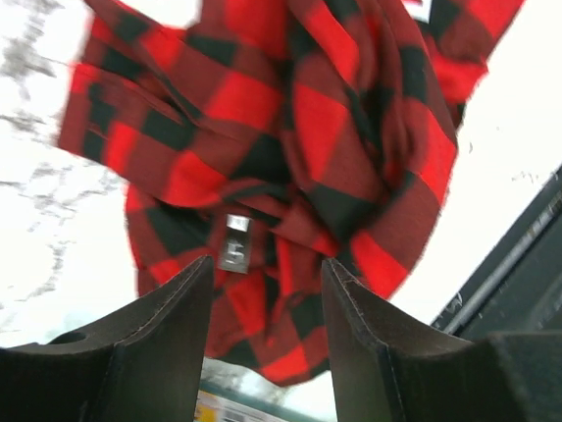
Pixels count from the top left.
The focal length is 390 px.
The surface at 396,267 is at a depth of 19.4 centimeters.
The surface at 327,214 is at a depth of 20.6 centimeters.
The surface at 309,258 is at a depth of 23.8 centimeters.
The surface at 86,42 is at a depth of 24.5 centimeters.
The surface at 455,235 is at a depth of 33.0 centimeters.
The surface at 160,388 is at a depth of 8.4 centimeters.
